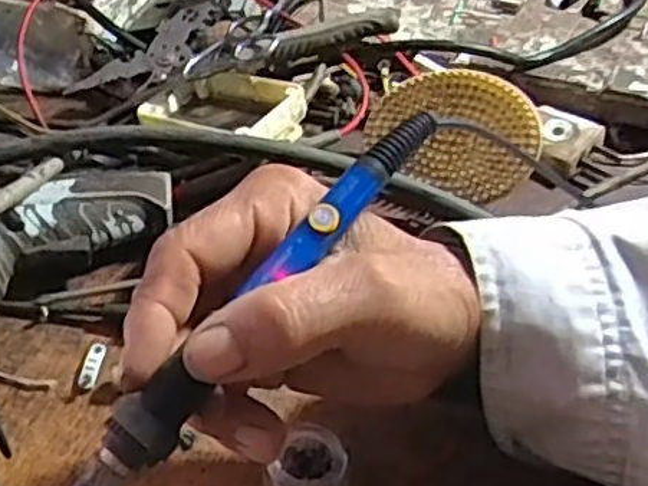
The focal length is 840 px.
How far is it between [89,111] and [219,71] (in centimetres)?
9.6

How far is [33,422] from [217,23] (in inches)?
12.57

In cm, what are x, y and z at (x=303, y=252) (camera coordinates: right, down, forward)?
(-0.7, 0.3, 26.7)

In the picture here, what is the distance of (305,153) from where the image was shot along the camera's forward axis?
447mm

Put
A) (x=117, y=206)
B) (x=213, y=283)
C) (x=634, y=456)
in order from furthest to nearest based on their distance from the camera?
(x=117, y=206)
(x=634, y=456)
(x=213, y=283)

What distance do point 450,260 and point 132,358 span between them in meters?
0.114

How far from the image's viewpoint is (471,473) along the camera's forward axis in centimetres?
35.6

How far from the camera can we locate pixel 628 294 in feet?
1.008

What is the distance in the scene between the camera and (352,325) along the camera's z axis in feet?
0.823

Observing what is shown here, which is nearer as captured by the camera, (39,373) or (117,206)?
(39,373)

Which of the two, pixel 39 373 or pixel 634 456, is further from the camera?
pixel 39 373

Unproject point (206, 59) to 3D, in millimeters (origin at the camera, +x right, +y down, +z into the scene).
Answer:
(-72, -111, 502)

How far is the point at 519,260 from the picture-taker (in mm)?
300

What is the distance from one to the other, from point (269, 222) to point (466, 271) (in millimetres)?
72

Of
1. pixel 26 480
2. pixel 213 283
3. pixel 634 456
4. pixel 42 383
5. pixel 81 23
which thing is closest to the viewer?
pixel 213 283

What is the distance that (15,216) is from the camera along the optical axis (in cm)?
39.8

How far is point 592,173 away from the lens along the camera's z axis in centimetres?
50.1

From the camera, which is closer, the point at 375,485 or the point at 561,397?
the point at 561,397

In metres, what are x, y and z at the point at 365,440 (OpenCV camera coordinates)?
(0.017, 0.085, 0.366)

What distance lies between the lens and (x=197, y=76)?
0.509m

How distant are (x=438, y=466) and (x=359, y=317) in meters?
0.135

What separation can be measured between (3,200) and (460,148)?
246 millimetres

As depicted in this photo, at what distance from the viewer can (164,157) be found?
478mm
